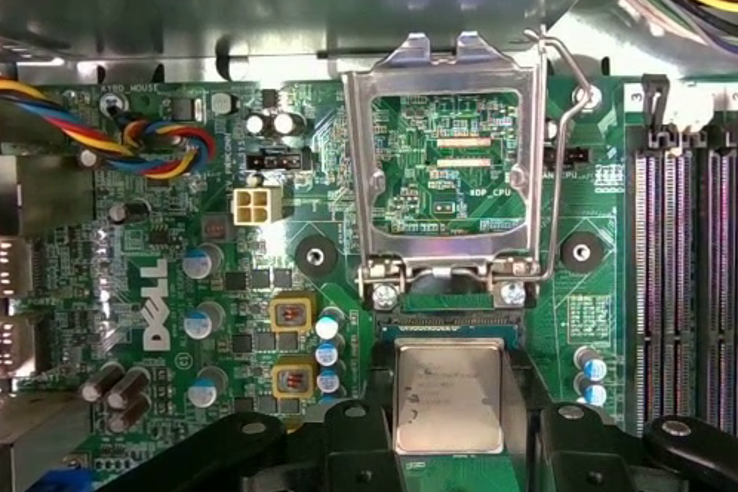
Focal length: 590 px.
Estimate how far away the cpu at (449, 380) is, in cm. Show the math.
Physical size ~ 3.1 cm
Opposite edges: (449, 338), (449, 454)
Size in the image = 454 - 338 = 116 px
Distance from the camera = focal length * physical size / size in the image = 590 * 3.1 / 116 = 15.8 cm
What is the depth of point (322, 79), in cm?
16.9
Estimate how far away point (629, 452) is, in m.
0.10
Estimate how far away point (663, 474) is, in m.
0.10
